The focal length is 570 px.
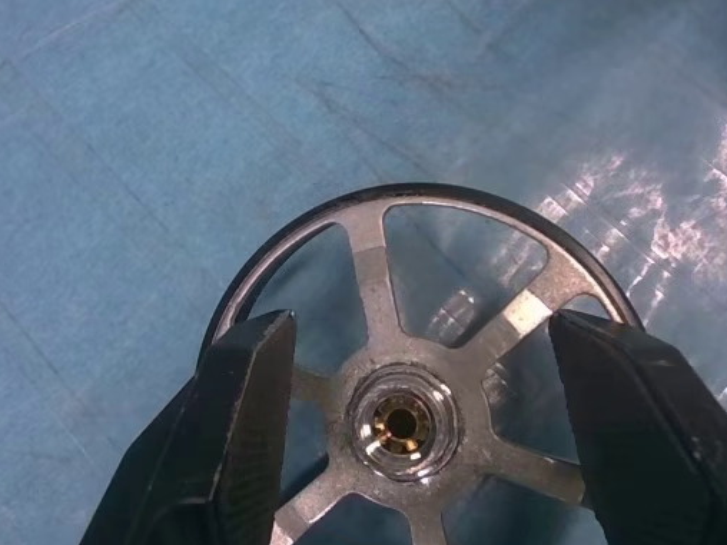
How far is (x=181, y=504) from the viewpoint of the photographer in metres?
0.060

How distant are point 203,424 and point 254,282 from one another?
2.23 inches

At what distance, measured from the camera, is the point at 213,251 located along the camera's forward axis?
5.28 inches

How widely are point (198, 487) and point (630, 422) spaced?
55mm

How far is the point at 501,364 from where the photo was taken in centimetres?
12.0

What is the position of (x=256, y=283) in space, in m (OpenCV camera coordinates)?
(-0.024, 0.003, 0.124)

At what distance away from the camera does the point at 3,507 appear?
4.93 inches

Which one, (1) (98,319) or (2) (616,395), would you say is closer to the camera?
(2) (616,395)

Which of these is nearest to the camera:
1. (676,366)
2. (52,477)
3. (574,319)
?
(676,366)

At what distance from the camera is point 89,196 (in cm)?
14.0

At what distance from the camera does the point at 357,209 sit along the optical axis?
113 millimetres

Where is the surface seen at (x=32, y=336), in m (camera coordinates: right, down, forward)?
(-0.079, 0.015, 0.132)

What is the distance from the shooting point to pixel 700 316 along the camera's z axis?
125 millimetres

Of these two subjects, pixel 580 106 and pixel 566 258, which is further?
pixel 580 106

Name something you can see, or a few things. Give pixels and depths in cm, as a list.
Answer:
- rotor [425,431]: 10.0 cm

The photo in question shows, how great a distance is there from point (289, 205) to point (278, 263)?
0.017m

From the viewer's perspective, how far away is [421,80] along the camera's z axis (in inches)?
5.58

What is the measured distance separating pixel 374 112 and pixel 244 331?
0.075m
